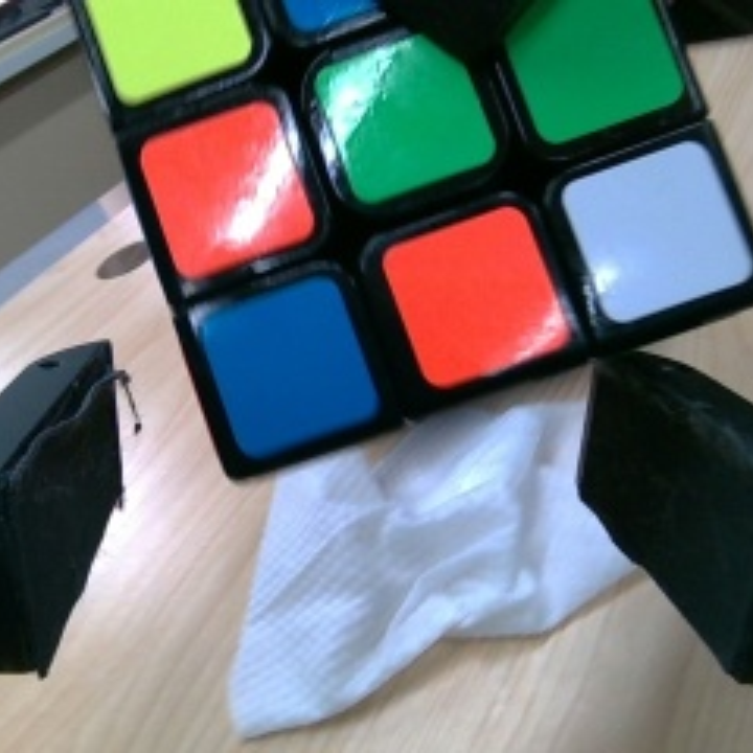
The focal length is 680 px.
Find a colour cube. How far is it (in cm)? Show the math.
Location: (437, 224)
Endpoints: (148, 244), (684, 65)
Size in pixels = √((684 − 148)² + (244 − 65)²) = 565 px
Real size ≈ 8.0 cm
Distance from the camera = focal length × real size ÷ size in pixels = 680 × 8.0 ÷ 565 = 9.6 cm
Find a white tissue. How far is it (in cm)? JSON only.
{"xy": [440, 541], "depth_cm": 21.2}
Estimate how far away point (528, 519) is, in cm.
20.4
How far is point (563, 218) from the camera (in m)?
0.098
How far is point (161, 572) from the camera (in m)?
0.247
